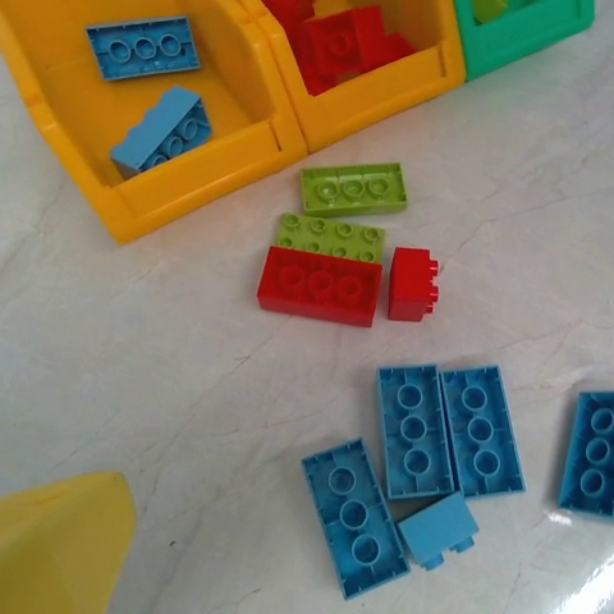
Which is nearer to bumping into the top border of the picture: the blue brick near (x=353, y=512) or the lime-green studded brick near (x=367, y=188)?
the lime-green studded brick
When handing tools across in bottom-to-top image order, which of the blue brick near (x=353, y=512) or the lime-green studded brick near (x=367, y=188) passes over last?
the lime-green studded brick
